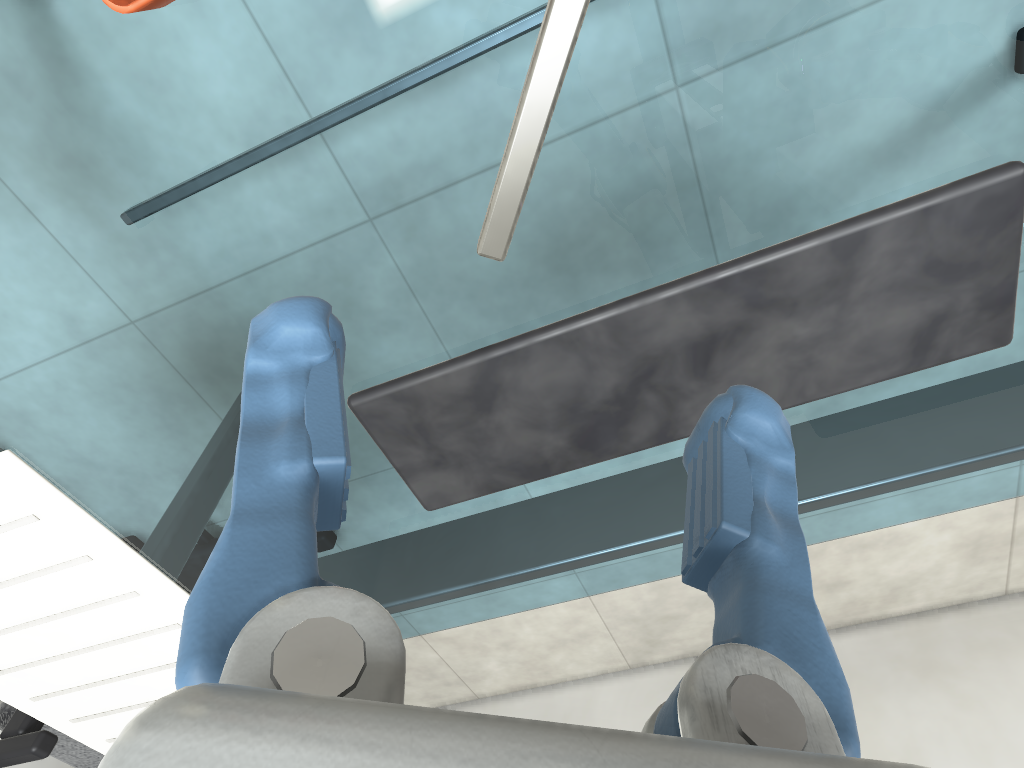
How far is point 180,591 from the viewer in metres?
0.58

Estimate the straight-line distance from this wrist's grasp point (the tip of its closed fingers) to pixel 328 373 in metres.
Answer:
0.04

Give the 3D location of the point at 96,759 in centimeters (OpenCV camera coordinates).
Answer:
(-92.9, 83.9, 132.4)

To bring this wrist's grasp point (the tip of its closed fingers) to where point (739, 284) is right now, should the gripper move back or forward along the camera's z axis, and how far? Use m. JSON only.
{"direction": "forward", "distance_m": 0.243}

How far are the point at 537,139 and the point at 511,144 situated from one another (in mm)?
14

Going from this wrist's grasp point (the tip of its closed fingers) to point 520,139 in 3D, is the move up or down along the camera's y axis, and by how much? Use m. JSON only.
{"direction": "up", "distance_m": 0.129}

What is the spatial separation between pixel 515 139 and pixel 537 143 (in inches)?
0.46

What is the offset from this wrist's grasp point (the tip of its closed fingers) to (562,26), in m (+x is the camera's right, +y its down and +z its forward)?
(0.021, -0.170, 0.158)

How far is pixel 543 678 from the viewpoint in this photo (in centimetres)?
216.9

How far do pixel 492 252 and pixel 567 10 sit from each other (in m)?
0.13

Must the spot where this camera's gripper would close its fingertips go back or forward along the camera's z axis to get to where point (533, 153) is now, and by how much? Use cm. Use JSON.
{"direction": "forward", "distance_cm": 19.3}

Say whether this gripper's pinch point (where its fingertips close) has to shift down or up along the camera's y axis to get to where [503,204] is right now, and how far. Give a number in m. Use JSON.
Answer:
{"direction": "up", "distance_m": 0.101}

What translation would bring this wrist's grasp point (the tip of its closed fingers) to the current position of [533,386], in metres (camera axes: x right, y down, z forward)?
(0.012, 0.002, 0.291)

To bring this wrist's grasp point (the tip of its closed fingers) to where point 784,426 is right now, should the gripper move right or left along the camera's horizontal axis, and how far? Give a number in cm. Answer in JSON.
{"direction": "right", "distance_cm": 5.0}

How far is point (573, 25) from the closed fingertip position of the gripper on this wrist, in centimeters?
23.4

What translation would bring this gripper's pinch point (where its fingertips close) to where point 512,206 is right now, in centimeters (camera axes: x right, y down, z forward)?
(-0.3, -10.0, 21.0)

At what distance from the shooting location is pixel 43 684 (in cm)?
69.2

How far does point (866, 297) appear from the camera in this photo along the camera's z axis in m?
0.37

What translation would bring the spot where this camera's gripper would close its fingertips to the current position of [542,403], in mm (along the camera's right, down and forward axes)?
(19, 14, 300)

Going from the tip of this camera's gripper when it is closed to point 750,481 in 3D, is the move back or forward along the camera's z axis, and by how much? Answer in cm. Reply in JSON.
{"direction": "back", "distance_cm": 2.1}
